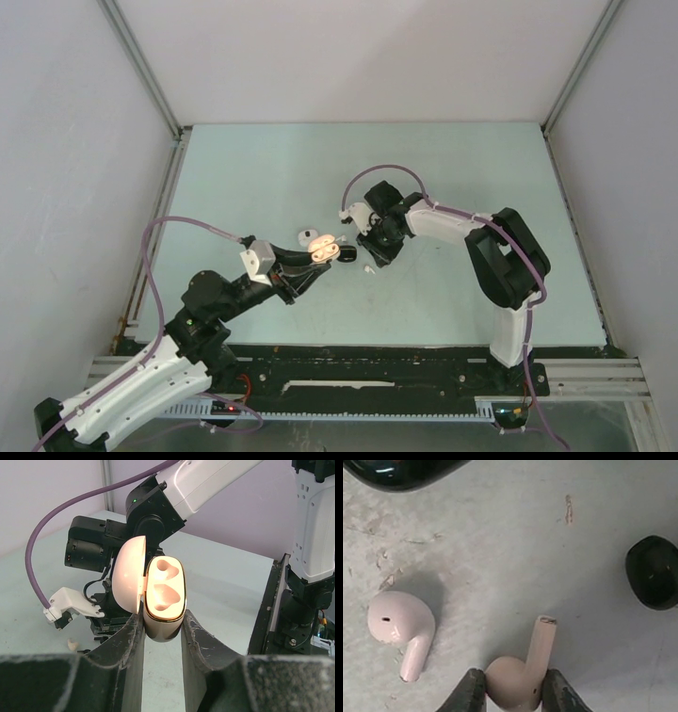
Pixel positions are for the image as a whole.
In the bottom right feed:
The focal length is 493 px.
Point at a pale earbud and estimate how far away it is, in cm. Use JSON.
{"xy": [521, 678], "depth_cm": 14.5}
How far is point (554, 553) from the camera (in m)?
0.13
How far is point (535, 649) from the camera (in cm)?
14.3
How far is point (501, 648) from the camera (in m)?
0.15
